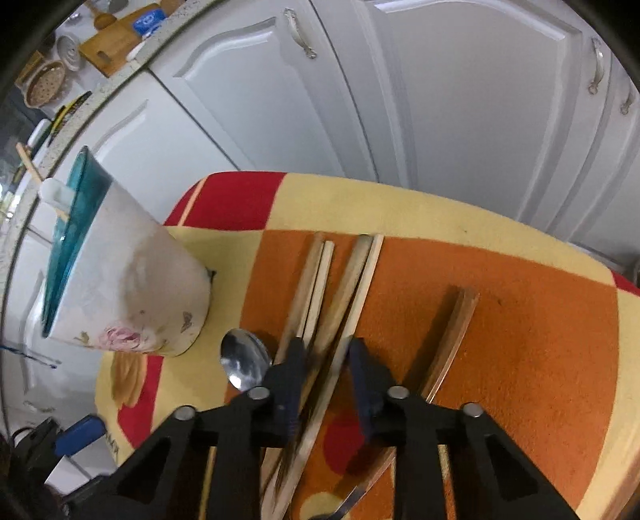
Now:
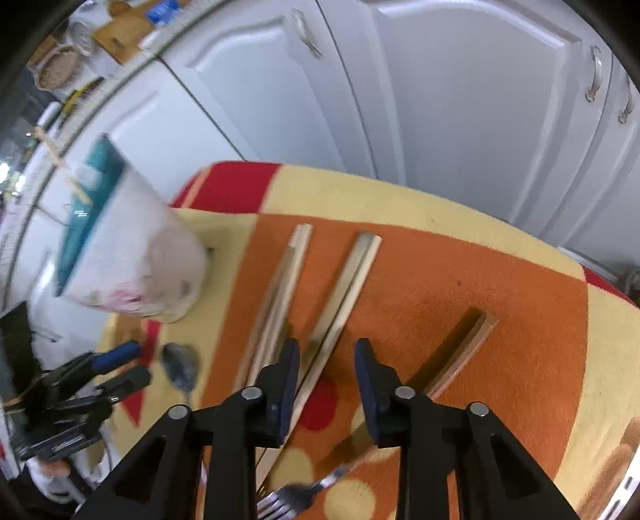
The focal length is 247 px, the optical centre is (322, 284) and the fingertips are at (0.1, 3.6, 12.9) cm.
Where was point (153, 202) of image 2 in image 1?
[143, 221]
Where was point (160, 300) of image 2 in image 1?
[159, 336]
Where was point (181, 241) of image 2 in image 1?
[178, 264]
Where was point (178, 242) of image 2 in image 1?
[174, 265]
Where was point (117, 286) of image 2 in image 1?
[108, 325]
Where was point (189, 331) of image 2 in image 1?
[195, 364]
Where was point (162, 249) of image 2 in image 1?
[156, 275]
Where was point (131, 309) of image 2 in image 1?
[129, 347]
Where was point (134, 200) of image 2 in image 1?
[120, 221]
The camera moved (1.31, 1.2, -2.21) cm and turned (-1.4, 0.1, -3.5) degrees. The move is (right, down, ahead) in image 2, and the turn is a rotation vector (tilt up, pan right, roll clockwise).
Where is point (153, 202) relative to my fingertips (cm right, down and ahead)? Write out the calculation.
Match in image 1: (143, 221)
Lens distortion: too large to triangulate
Depth by eye ~ 14.2 cm
Right of the camera ~ -12.3 cm
Down from the camera ~ -6.0 cm
From the fingertips = (right, down, depth) - fingertips = (-12.3, -6.0, 14.2) - (0.1, 3.6, 12.9) = (-12.4, -9.6, 1.3) cm
Between the fingers? no
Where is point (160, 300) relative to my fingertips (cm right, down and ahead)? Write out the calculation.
Match in image 1: (159, 336)
Lens distortion: too large to triangulate
Depth by eye ~ 16.2 cm
Right of the camera ~ -12.6 cm
Down from the camera ~ 1.3 cm
From the fingertips = (right, down, depth) - fingertips = (-12.6, 1.3, 16.2) - (0.1, 3.6, 12.9) = (-12.7, -2.3, 3.3) cm
Between the fingers? no
